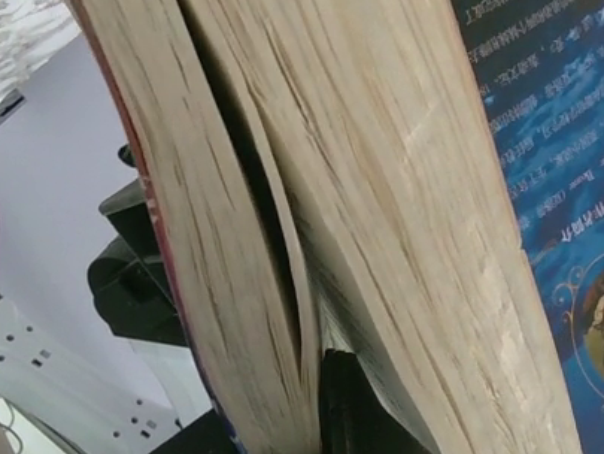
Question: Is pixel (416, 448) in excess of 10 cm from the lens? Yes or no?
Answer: No

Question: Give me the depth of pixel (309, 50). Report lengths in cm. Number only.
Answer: 9.9

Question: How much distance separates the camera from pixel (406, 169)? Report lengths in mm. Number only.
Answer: 110

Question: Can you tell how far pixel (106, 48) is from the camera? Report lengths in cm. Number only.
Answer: 8.5

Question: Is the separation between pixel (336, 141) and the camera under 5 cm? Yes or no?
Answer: No

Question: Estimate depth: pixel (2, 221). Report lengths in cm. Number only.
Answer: 85.6

